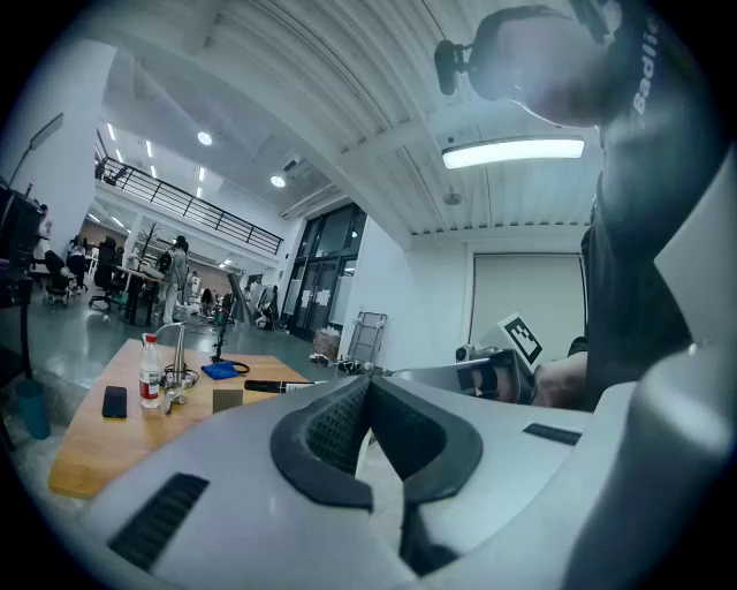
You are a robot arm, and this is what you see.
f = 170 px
- depth at the spot at pixel (336, 375): 267 cm.
- the spot at pixel (431, 193) camera depth: 201 cm.
- holder pixel: (226, 400)
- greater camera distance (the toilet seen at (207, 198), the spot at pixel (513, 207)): Toilet not found.
